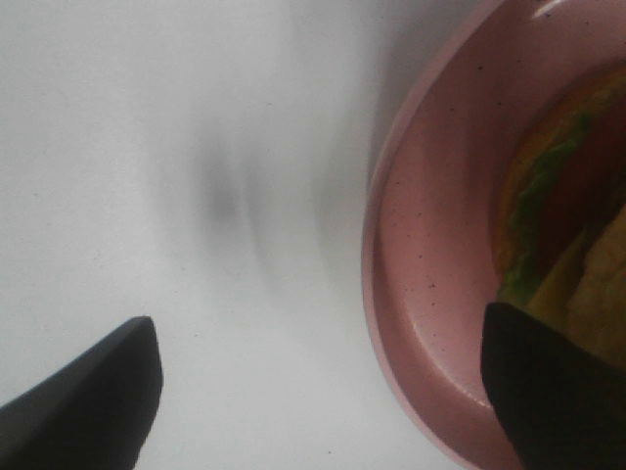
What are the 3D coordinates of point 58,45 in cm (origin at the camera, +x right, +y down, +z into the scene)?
(-7.7, -5.1, 14.9)

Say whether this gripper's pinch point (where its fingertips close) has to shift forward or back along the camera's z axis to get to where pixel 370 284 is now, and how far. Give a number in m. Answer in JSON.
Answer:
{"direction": "forward", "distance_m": 0.055}

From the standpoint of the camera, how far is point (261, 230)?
17.3cm

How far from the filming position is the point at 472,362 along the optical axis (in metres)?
0.19

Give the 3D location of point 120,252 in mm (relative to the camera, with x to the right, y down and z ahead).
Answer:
(-66, 12, 168)

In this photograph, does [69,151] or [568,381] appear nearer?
[568,381]

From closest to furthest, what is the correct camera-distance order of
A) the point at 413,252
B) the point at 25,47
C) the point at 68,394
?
1. the point at 68,394
2. the point at 25,47
3. the point at 413,252

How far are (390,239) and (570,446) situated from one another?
0.10 meters

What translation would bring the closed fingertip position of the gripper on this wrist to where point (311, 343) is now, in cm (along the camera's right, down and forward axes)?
(-0.1, 1.7, 6.8)

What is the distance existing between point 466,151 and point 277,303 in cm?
8.6

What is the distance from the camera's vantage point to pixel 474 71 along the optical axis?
156mm

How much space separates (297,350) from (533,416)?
0.10m

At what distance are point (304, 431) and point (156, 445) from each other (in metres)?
0.06

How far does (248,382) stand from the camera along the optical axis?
189 mm

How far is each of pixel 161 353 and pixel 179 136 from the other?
8.0cm

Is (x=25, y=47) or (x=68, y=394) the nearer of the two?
(x=68, y=394)

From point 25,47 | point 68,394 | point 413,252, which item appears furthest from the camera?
point 413,252

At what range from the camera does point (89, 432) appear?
3.64 inches

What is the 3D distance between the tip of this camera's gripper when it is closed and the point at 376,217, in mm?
62

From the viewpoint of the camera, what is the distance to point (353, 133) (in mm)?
168

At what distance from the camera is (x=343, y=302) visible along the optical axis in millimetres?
185

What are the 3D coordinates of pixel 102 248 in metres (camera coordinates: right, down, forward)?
(-0.072, 0.011, 0.167)

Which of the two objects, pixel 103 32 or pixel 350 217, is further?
pixel 350 217

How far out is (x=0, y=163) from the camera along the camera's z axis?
0.15m

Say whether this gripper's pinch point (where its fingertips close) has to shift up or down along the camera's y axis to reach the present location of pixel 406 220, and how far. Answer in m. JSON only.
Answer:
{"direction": "up", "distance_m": 0.030}

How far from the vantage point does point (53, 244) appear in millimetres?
165

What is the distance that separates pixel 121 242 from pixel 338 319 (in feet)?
0.27
